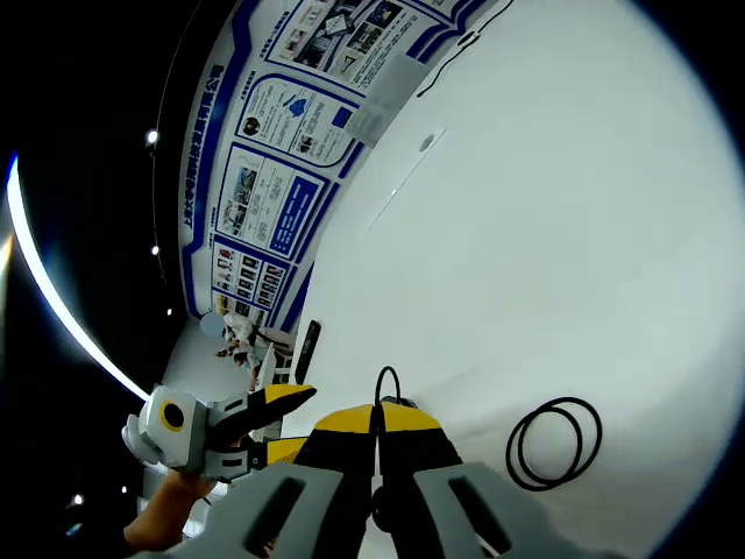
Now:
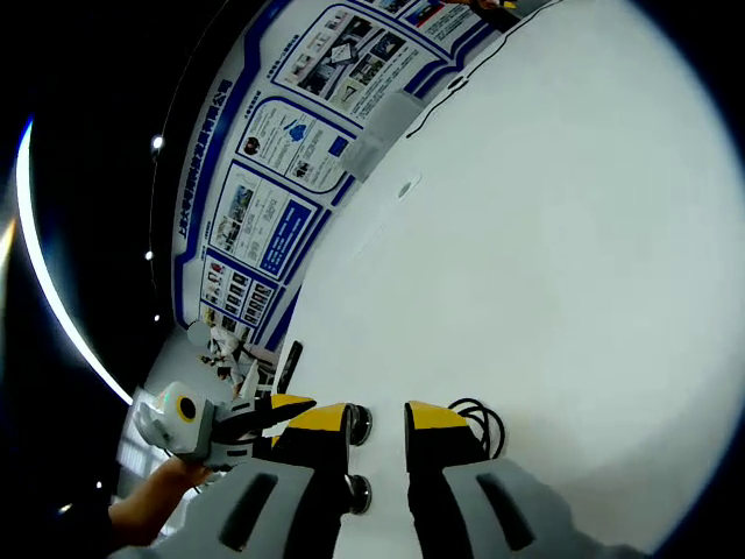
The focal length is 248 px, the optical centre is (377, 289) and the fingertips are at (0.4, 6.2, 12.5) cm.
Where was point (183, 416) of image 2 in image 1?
[169, 425]
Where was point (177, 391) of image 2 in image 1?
[162, 397]
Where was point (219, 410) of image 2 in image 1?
[212, 412]
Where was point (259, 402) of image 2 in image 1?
[252, 397]
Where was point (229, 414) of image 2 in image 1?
[222, 415]
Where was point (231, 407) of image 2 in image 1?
[223, 406]
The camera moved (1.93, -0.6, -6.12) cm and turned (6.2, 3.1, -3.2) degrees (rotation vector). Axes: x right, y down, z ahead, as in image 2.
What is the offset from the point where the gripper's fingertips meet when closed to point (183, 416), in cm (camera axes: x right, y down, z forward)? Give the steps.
Match in image 1: (169, 425)
Lens distortion: too large to triangulate
Estimated depth ≈ 15.8 cm
Right of the camera ≈ -18.6 cm
Down from the camera ≈ 12.2 cm
Offset = (right, down, depth) − fingertips = (-18.6, 12.2, 15.8) − (0.4, 6.2, 12.5) = (-19.0, 6.0, 3.3) cm
Between the fingers? no
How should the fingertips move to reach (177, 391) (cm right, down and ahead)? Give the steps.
Match in image 1: (162, 397)
Lens distortion: too large to triangulate
Estimated depth ≈ 17.0 cm
Right of the camera ≈ -19.9 cm
Down from the camera ≈ 10.2 cm
Offset = (right, down, depth) − fingertips = (-19.9, 10.2, 17.0) − (0.4, 6.2, 12.5) = (-20.3, 4.0, 4.5) cm
Between the fingers? no
